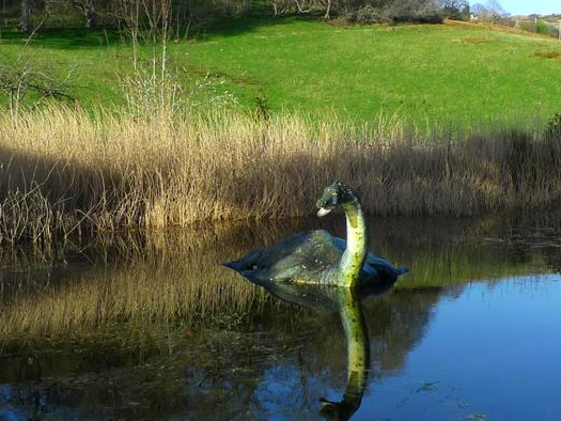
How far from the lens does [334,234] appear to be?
371 inches

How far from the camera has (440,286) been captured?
6799 mm

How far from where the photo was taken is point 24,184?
8858mm

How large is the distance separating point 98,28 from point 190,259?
36013 millimetres

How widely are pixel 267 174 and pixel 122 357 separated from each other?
574 centimetres

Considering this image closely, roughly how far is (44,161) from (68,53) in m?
23.7

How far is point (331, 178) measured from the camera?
426 inches

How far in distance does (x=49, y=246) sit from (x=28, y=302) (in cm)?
228

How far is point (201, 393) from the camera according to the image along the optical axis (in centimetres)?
436

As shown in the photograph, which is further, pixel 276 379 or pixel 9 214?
pixel 9 214

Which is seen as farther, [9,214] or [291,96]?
[291,96]

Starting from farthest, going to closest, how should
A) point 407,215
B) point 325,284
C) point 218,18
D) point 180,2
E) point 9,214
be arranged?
point 218,18 > point 180,2 > point 407,215 > point 9,214 > point 325,284

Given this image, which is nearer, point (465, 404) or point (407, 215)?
point (465, 404)

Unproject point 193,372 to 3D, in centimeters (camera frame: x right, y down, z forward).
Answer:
(-52, 99, 470)

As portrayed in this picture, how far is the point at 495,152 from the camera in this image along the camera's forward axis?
1186cm

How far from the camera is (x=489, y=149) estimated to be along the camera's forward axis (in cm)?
1192

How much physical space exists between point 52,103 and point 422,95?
789 inches

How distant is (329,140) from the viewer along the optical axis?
11.2 m

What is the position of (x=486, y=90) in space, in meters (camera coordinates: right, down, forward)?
(8.44, -4.92, 30.90)

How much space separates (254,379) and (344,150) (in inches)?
268

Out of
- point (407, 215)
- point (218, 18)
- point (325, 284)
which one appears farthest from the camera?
point (218, 18)

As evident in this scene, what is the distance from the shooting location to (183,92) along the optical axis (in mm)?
13340

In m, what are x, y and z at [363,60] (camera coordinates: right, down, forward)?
(4.15, -7.48, 37.90)
